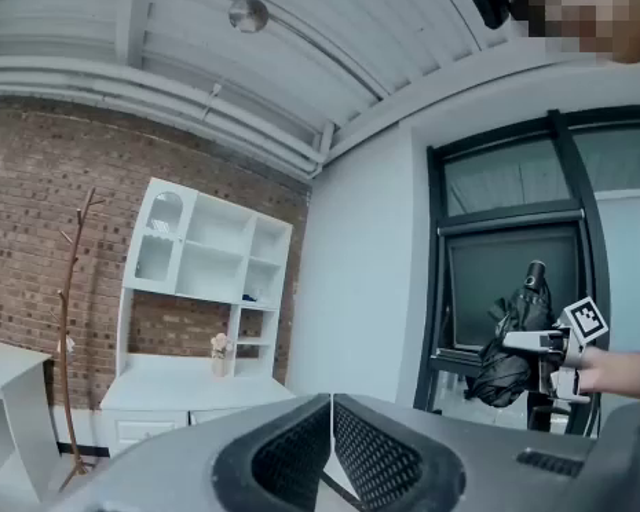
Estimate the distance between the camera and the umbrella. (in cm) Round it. 25
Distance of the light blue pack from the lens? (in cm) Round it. Not found.
